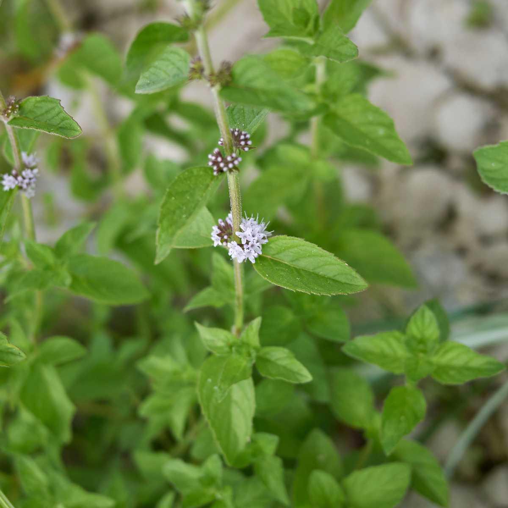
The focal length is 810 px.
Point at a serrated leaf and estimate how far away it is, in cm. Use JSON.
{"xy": [305, 268], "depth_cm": 25.8}
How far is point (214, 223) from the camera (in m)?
0.267
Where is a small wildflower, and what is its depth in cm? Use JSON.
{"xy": [246, 236], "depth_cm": 25.8}
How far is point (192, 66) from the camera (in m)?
0.242
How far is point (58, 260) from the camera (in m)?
0.303
